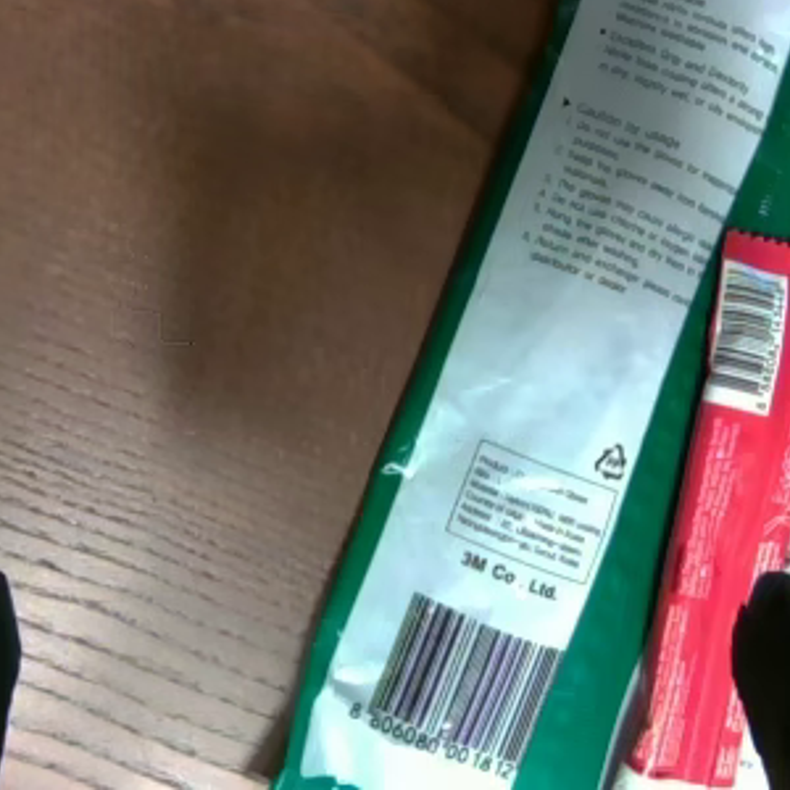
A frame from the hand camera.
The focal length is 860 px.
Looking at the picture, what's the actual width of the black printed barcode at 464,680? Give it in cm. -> That'd be about 3.5 cm.
